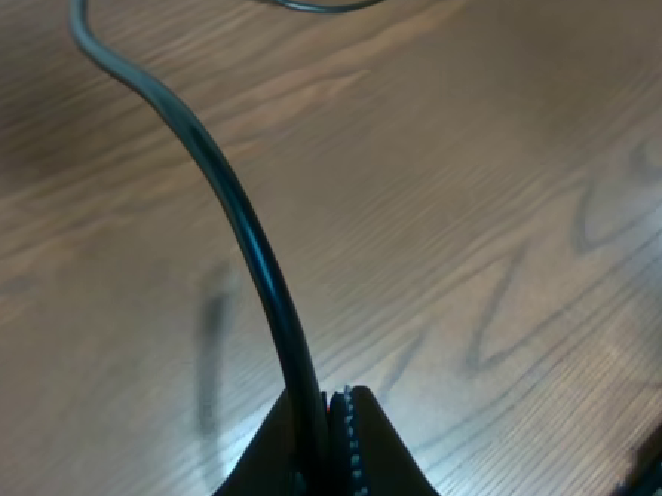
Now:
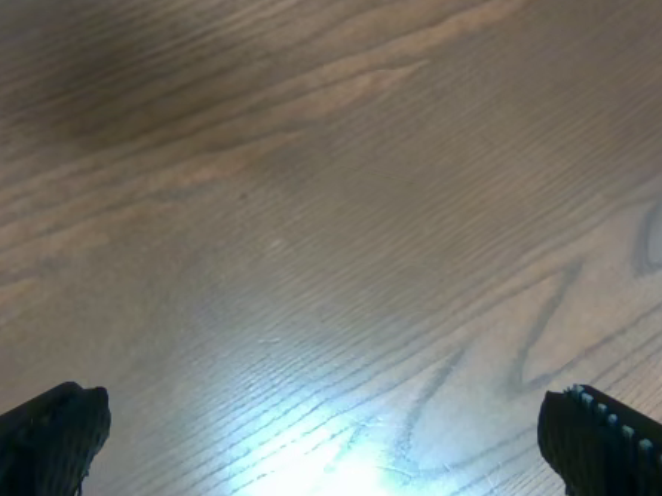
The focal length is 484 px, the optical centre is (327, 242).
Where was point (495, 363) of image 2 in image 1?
[452, 345]
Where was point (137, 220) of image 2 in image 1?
[102, 234]
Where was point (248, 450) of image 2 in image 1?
[225, 446]
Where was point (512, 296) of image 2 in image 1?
[464, 281]
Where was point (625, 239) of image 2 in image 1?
[563, 222]
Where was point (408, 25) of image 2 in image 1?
[348, 38]
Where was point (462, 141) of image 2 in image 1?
[406, 142]
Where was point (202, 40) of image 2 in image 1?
[154, 62]
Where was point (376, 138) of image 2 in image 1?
[325, 144]
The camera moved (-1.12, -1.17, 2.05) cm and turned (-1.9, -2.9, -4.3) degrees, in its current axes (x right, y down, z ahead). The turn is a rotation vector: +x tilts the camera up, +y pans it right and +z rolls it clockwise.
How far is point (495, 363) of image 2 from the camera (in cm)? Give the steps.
In image 1: (452, 345)
Lens distortion: small
Without the rotation = (452, 345) rotated by (1.9, 2.9, 4.3) degrees = (470, 340)
Disparity in x = 470 - 495 = -25 px
Pixels from centre = 470 - 327 = 143 px
Depth = (focal length * move right - pixels from centre * move ahead) / disparity = (484 * (-1.12) - 143 * 2.05) / (-25) = (-542.08 - 293.15) / (-25) = -835.23 / (-25) = 33.4 cm
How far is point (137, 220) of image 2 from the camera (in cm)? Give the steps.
In image 1: (102, 234)
Lens distortion: small
Without the rotation = (102, 234) rotated by (1.9, 2.9, 4.3) degrees = (133, 203)
Disparity in y = 203 - 220 = -17 px
Pixels from centre = 203 - 242 = -39 px
Depth = (focal length * move down - pixels from centre * move ahead) / disparity = (484 * (-1.17) - (-39) * 2.05) / (-17) = (-566.28 - (-79.95)) / (-17) = -486.33 / (-17) = 28.6 cm
